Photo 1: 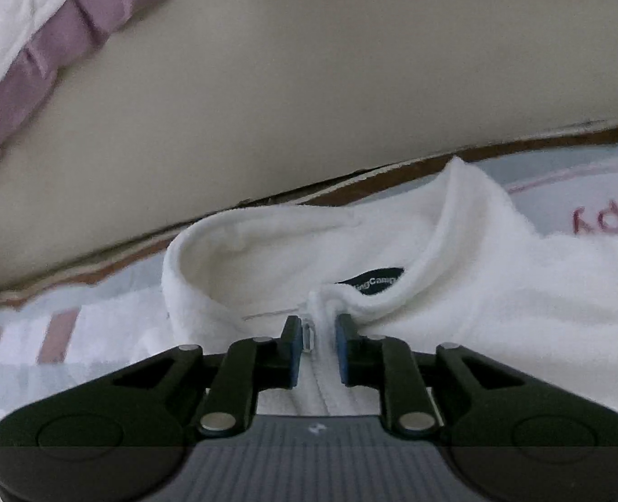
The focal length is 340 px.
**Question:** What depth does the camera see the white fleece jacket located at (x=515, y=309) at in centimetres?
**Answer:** 12.8

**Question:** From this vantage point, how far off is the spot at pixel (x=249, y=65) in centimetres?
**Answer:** 18.1

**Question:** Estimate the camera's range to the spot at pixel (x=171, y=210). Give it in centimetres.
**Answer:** 28.1

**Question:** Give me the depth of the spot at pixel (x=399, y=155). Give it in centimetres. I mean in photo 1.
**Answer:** 22.8

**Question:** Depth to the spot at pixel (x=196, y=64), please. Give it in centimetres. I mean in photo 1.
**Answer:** 17.9

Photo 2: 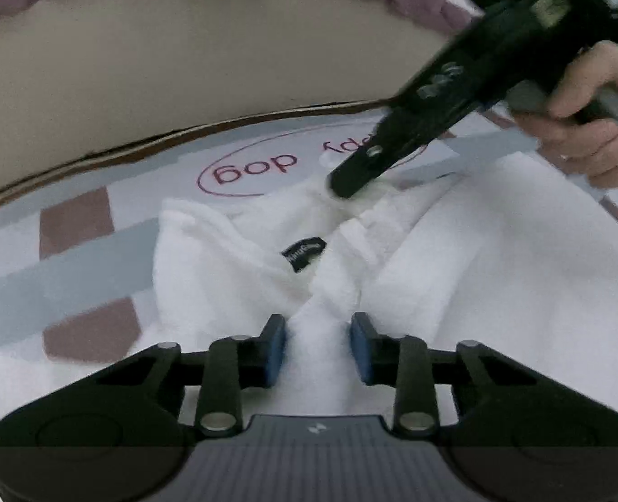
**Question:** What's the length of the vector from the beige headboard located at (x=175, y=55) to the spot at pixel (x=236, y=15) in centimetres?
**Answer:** 7.1

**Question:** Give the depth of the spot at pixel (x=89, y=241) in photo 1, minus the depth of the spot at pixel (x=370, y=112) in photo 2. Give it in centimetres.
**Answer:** -12.9

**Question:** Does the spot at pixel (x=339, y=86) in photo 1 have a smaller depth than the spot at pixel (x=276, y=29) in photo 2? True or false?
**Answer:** True

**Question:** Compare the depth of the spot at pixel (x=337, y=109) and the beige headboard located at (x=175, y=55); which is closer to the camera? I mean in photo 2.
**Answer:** beige headboard located at (x=175, y=55)

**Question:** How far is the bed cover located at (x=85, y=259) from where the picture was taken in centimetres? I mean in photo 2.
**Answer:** 21.9

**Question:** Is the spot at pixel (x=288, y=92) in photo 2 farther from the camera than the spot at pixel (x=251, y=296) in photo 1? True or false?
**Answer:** True

